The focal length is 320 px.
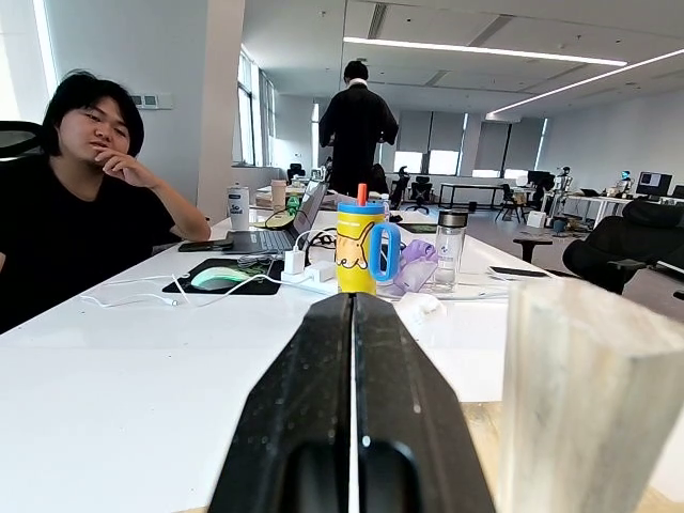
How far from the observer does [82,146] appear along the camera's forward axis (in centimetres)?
84.6

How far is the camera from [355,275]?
0.574m

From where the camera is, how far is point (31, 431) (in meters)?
0.313

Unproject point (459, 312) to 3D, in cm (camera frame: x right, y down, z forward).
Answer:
(22.1, 6.7, 64.9)

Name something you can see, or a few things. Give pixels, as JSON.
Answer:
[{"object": "leg", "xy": [593, 395]}]

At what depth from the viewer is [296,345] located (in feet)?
0.222

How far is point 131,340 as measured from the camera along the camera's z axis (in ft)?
1.595

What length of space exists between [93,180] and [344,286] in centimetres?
84.2

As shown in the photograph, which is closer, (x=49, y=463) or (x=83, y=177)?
(x=49, y=463)

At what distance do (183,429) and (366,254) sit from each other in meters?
0.362

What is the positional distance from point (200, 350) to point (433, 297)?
0.442 meters

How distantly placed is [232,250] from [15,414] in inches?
26.78

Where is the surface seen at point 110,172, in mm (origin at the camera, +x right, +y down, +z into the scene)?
(-639, -287, 871)

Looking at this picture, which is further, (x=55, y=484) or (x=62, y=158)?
(x=62, y=158)

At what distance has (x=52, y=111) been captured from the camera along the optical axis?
0.849 meters

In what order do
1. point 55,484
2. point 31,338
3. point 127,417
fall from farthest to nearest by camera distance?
1. point 31,338
2. point 127,417
3. point 55,484

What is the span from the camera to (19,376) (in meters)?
0.390

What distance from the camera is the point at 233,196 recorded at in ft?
4.226
